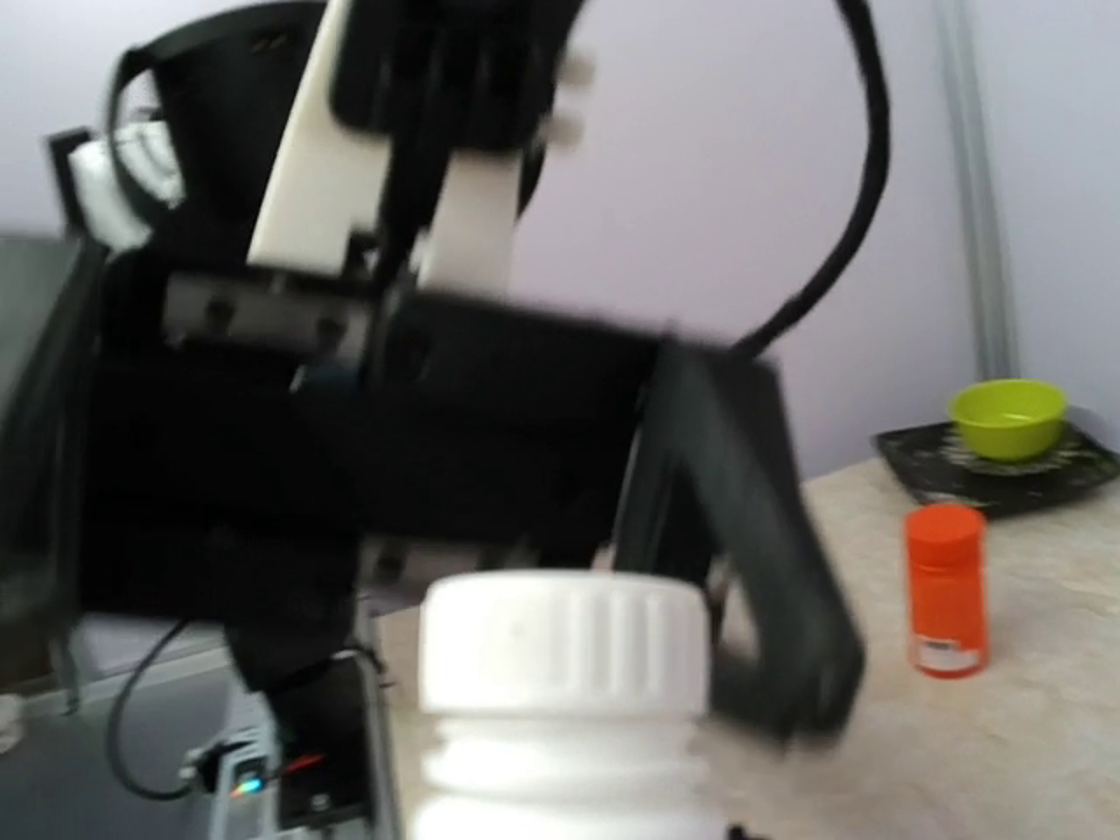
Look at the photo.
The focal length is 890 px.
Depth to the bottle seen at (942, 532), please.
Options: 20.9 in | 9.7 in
20.9 in
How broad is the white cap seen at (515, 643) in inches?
0.5 in
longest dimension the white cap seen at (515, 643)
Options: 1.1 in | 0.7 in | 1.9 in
1.1 in
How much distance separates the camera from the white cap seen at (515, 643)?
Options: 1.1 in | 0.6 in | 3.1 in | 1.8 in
3.1 in
